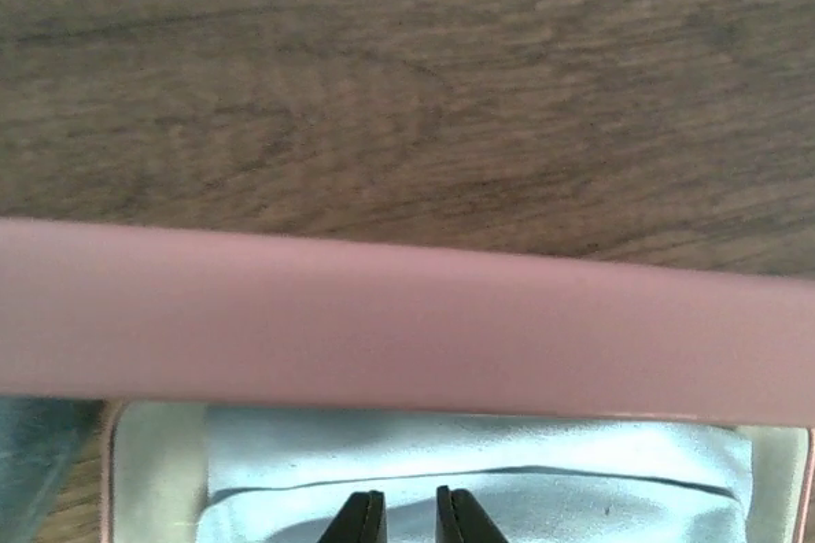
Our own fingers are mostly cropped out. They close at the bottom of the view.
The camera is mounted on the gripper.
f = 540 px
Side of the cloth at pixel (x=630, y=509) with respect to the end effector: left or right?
right
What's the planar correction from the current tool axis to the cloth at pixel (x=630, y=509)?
right: 5.2 cm, then down: 2.2 cm
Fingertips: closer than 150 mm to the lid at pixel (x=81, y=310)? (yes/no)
yes
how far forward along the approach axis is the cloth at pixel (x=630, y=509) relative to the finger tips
2.5 cm
